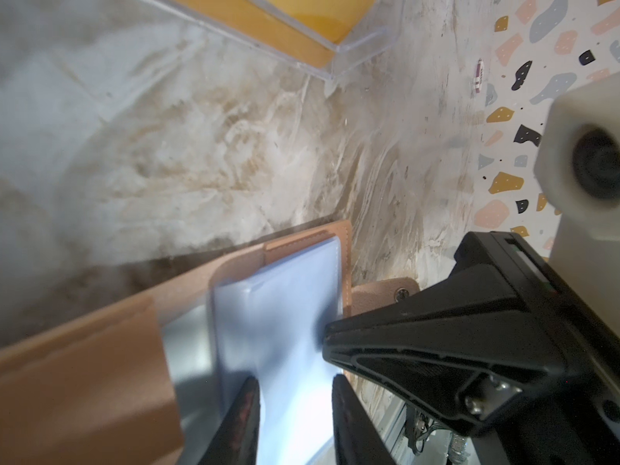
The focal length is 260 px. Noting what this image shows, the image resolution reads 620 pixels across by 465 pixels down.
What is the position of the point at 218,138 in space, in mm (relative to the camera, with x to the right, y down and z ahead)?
(-29, -27, 80)

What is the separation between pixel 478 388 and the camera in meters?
0.114

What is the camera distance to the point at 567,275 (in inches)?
4.55

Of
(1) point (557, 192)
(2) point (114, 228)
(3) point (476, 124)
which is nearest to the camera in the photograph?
(2) point (114, 228)

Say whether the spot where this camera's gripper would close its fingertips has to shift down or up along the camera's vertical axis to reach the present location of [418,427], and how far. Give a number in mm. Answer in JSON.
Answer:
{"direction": "down", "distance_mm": 162}

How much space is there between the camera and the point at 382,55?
0.160 metres

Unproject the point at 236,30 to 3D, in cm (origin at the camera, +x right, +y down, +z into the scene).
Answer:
(-2.3, -5.8, 8.2)

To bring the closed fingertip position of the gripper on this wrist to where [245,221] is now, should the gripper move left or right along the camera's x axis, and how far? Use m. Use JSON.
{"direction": "left", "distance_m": 0.017}

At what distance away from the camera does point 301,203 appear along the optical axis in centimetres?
11.5

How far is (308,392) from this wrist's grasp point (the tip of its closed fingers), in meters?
0.029

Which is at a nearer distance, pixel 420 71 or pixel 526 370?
pixel 526 370

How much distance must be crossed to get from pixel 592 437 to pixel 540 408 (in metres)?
0.014

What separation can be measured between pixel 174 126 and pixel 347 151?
0.092m

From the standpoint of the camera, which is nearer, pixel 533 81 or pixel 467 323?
pixel 467 323

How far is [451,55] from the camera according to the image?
0.277 meters

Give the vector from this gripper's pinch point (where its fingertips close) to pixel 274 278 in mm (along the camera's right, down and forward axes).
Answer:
(-7, -39, 3)

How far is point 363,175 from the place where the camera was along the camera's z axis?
0.518 feet

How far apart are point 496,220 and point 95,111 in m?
0.678

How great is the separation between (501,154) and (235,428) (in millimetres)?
654

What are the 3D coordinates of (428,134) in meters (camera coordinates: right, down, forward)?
(0.108, -0.083, 0.249)

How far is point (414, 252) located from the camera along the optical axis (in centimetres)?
25.6

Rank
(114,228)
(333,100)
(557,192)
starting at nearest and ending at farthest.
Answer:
(114,228), (557,192), (333,100)

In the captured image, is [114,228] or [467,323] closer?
[114,228]

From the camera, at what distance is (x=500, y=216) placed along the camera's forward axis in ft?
1.867

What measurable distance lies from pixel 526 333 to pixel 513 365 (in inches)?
0.50

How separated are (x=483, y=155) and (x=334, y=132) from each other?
562mm

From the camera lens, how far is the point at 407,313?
0.112 m
